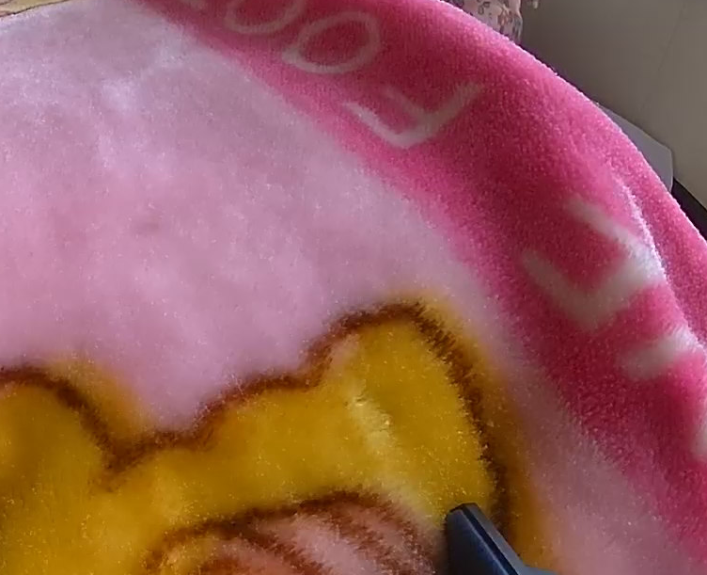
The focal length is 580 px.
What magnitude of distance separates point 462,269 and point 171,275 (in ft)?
0.233

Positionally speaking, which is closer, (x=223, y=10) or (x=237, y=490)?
(x=237, y=490)

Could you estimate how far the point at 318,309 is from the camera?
0.127m

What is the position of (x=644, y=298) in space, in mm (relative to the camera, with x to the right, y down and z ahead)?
(72, 1, 129)

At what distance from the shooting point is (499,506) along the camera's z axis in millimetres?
104

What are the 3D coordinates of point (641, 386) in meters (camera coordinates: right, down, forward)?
(0.067, 0.020, 0.120)

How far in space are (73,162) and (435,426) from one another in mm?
119

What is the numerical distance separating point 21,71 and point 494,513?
0.703ft

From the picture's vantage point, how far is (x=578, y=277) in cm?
13.8

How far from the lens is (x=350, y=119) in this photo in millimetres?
185

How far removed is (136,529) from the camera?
8.4 centimetres

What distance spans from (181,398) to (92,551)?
34 mm

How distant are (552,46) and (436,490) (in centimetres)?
147.2

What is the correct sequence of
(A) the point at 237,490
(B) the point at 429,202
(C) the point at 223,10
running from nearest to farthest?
1. (A) the point at 237,490
2. (B) the point at 429,202
3. (C) the point at 223,10

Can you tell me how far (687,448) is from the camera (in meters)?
0.109

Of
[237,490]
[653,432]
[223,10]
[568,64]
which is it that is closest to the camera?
[237,490]

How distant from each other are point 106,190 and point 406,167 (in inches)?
3.40

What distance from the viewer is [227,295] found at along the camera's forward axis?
12.4 cm

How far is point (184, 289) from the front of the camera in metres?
0.123

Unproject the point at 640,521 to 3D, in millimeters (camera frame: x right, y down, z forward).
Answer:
(63, 45, 103)

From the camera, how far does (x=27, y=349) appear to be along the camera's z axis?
0.102m

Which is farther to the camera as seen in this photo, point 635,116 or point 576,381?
point 635,116

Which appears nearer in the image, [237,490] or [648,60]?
[237,490]
